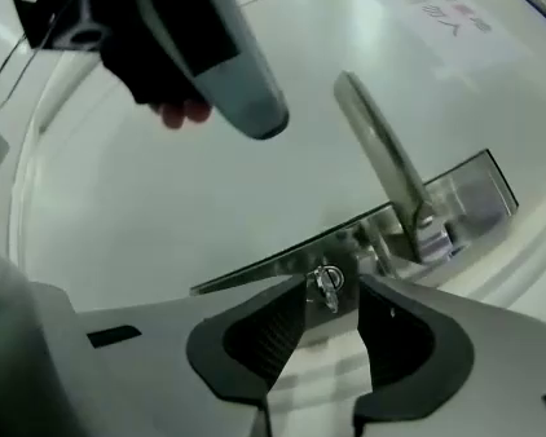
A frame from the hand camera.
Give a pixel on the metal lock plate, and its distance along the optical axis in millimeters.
[474, 193], 116 mm
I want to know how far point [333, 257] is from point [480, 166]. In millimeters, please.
It's about 169 mm.
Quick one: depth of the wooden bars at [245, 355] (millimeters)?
I don't see the wooden bars anywhere in the frame.
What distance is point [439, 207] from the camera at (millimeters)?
About 128 mm.
